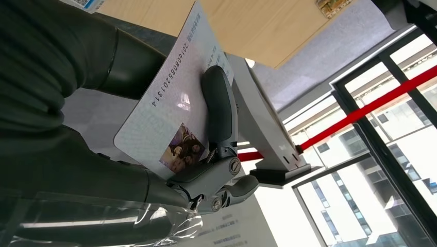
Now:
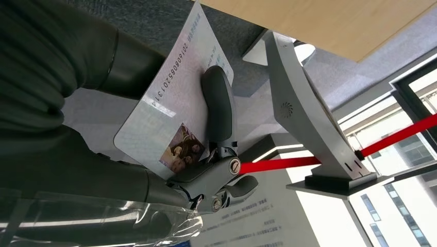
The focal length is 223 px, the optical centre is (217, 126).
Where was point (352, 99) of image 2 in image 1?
[300, 98]
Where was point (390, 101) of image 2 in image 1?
[331, 100]
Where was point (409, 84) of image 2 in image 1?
[345, 85]
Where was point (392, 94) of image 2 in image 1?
[332, 94]
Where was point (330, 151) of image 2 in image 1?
[270, 146]
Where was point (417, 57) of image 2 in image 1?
[350, 61]
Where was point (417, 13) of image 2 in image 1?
[312, 30]
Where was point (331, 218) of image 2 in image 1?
[283, 208]
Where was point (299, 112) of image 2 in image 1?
[244, 111]
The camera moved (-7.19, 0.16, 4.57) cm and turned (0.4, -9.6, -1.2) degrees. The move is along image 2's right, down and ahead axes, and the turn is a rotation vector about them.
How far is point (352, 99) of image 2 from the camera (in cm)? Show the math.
Same point in image 1: (300, 98)
Lens distortion: small
Corrected for the turn = (300, 98) rotated by (-0.4, 9.6, 1.2) degrees = (346, 100)
Shift in x = 346 - 352 = -6 px, too small to triangulate
Estimated depth: about 309.1 cm
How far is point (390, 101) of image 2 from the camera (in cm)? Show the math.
Same point in image 1: (331, 100)
Lens distortion: small
Corrected for the turn = (331, 100) rotated by (-0.4, 9.6, 1.2) degrees = (384, 102)
Shift in x = 384 - 390 = -6 px, too small to triangulate
Estimated depth: about 304.4 cm
